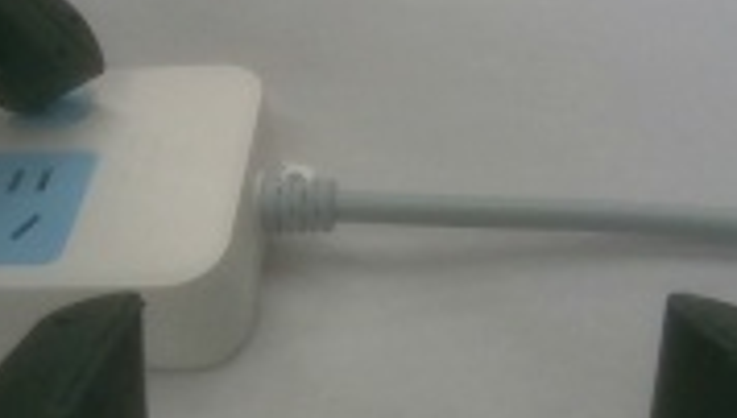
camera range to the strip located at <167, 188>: 18.6 cm
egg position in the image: not visible
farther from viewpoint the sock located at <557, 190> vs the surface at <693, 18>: no sock visible
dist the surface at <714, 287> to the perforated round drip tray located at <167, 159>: no perforated round drip tray in view
